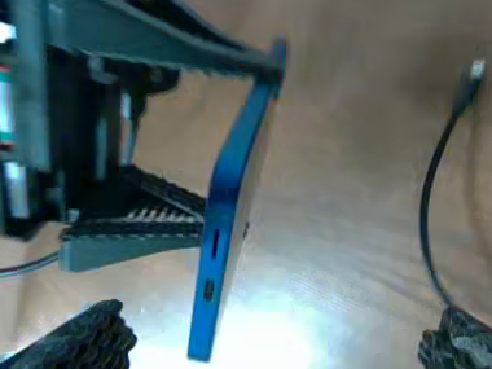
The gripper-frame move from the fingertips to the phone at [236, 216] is 1.3 centimeters left, 1.2 centimeters up and 2.8 centimeters forward.
